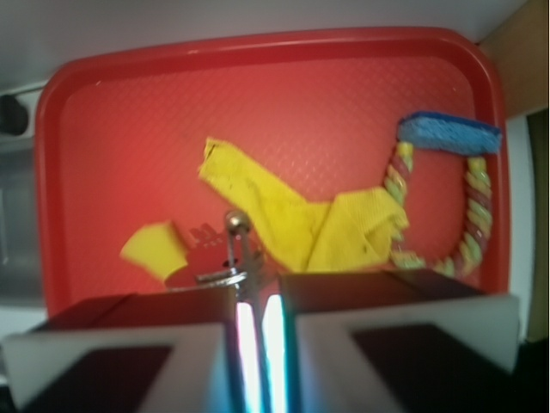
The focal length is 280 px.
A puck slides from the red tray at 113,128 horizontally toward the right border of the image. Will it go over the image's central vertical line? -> yes
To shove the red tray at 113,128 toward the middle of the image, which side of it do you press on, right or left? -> left
